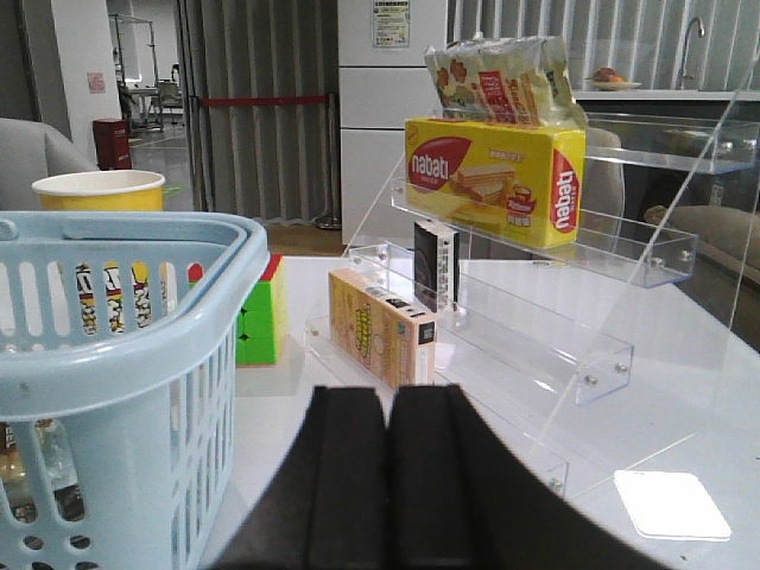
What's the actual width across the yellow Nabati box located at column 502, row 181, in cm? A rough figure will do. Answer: 9 centimetres
